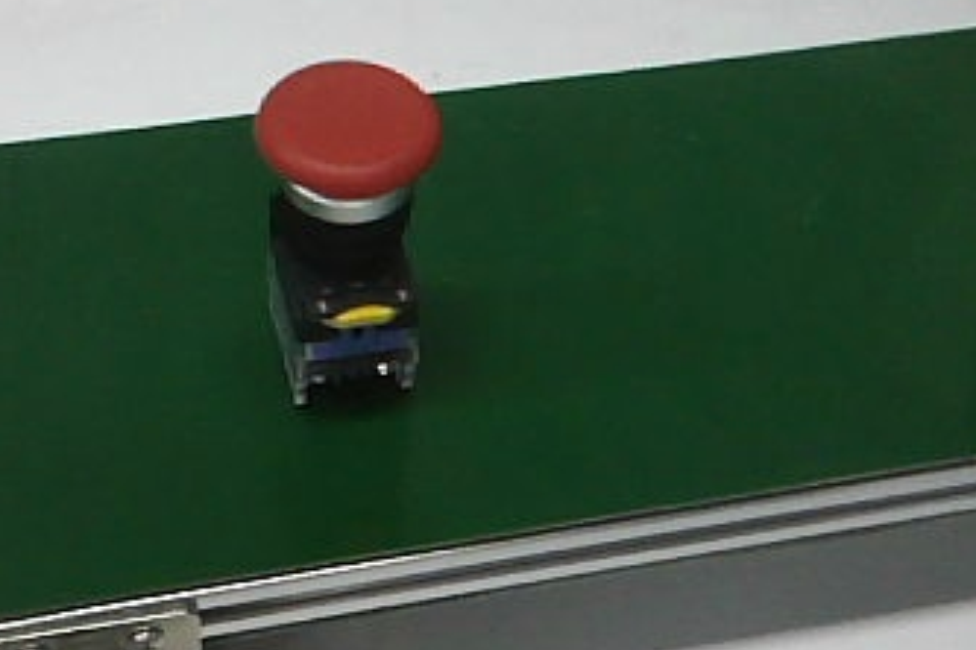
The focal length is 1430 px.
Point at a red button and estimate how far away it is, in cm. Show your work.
Location: (344, 127)
Endpoints: (256, 131), (441, 131)
Apparent size = 441 - 256 = 185 px
Real size ≈ 3.8 cm
Distance = focal length · real size / apparent size = 1430 · 3.8 / 185 = 29.4 cm
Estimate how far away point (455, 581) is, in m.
0.330
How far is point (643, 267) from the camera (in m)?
0.374
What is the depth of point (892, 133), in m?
0.406
